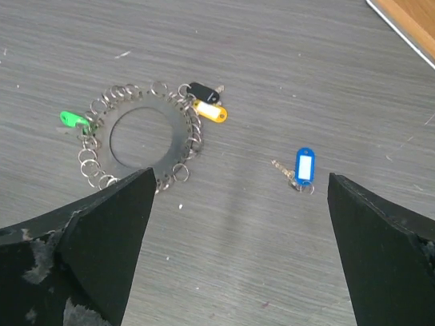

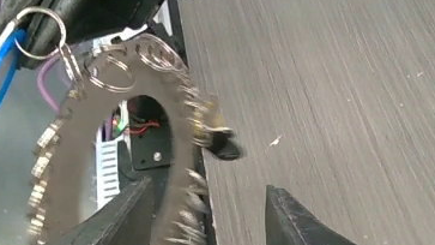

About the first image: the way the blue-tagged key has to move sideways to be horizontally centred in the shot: left.
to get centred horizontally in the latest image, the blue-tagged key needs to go right.
